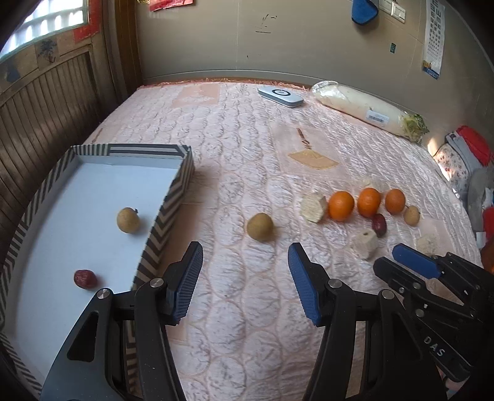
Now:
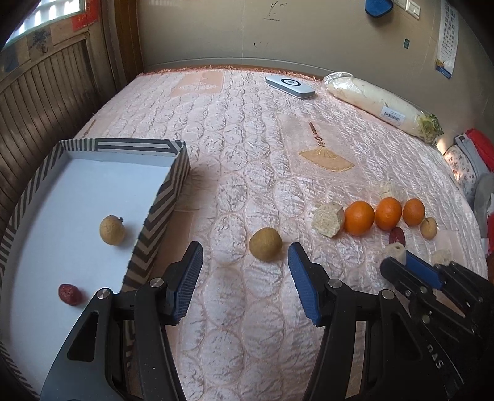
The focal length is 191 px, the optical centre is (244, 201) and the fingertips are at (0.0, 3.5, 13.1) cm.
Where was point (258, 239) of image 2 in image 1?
[253, 222]
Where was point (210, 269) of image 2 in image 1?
[214, 249]
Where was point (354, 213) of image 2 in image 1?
[335, 200]
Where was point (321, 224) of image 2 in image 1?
[307, 211]
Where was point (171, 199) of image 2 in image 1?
[180, 194]
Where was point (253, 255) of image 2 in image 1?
[250, 237]
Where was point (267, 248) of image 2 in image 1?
[261, 229]
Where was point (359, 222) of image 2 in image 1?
[341, 208]
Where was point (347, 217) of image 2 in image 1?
[330, 204]
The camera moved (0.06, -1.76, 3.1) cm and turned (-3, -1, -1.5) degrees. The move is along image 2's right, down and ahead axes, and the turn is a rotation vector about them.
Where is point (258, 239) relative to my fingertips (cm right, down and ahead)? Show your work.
Match in image 1: (253, 222)
Lens distortion: small
With the camera's turn undone = (253, 222) rotated by (3, 1, 1.5) degrees = (256, 212)
Shift in y = 212 - 239 = -27 px
Pixels from centre = 212 - 201 = 11 px
Depth = (focal length · move down - pixels from centre · move ahead) / shift = (191 · (-1.76) - 11 · 3.1) / (-27) = (-336.16 - 34.1) / (-27) = -370.26 / (-27) = 13.7 cm
Right of the camera = (x - centre x) · depth / focal length = (258 - 244) · 13.7 / 191 = 1.0 cm
Down from the camera = (y - centre y) · depth / focal length = (239 - 201) · 13.7 / 191 = 2.7 cm
From the fingertips = (right, down, depth) - fingertips = (1.0, 2.7, 13.7) - (0.0, 3.5, 13.1) = (1.0, -0.8, 0.6) cm
Between the fingers? maybe
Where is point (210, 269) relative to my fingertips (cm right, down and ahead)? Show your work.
Match in image 1: (214, 249)
Lens distortion: small
With the camera's turn undone = (214, 249) rotated by (3, 1, 1.5) degrees = (217, 238)
Shift in y = 238 - 269 = -31 px
Pixels from centre = 238 - 201 = 37 px
Depth = (focal length · move down - pixels from centre · move ahead) / shift = (191 · (-1.76) - 37 · 3.1) / (-31) = (-336.16 - 114.7) / (-31) = -450.86 / (-31) = 14.5 cm
Right of the camera ≈ -2.7 cm
Down from the camera ≈ 5.4 cm
From the fingertips = (right, down, depth) - fingertips = (-2.7, 5.4, 14.5) - (0.0, 3.5, 13.1) = (-2.7, 1.9, 1.4) cm
Between the fingers? no
